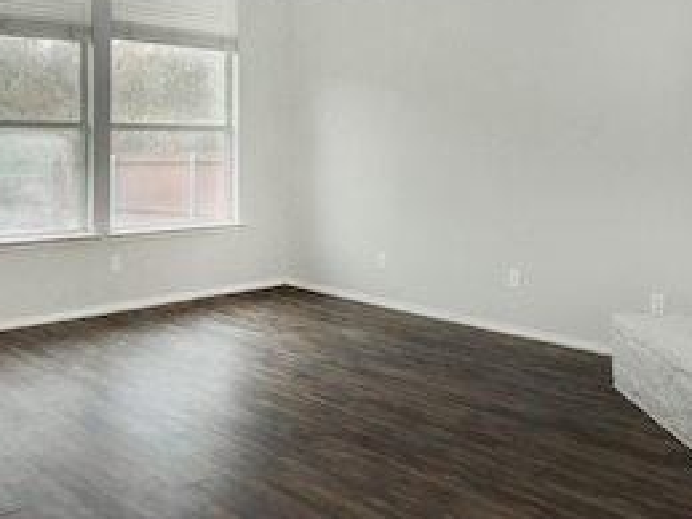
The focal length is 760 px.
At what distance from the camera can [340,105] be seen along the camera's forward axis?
20.6 feet

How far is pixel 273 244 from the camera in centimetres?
680

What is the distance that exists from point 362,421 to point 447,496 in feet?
2.58

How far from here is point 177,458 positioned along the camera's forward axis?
10.6 ft

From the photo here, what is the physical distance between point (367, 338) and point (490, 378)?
103 centimetres

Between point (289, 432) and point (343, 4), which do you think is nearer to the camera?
point (289, 432)

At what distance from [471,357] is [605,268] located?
1.02 m

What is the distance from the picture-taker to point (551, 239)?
513cm

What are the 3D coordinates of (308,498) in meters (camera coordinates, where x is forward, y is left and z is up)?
(2.93, 0.15, -0.85)

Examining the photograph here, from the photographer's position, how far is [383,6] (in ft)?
19.3

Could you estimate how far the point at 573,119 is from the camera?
16.2 ft

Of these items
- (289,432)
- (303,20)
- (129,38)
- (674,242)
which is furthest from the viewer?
(303,20)

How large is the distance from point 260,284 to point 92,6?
276cm

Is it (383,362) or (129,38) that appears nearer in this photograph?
(383,362)

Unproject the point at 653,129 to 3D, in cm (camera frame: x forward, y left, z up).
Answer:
(463, -185, 81)

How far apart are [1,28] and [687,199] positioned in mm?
4478

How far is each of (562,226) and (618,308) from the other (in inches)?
24.0

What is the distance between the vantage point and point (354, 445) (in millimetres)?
3425

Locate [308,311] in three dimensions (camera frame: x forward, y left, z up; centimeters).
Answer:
(589, 30, -36)

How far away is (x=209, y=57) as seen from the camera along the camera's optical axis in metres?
6.16

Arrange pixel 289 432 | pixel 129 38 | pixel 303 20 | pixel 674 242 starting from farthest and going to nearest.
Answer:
pixel 303 20 > pixel 129 38 > pixel 674 242 > pixel 289 432

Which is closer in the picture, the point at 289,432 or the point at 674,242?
the point at 289,432

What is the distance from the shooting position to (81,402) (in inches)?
151
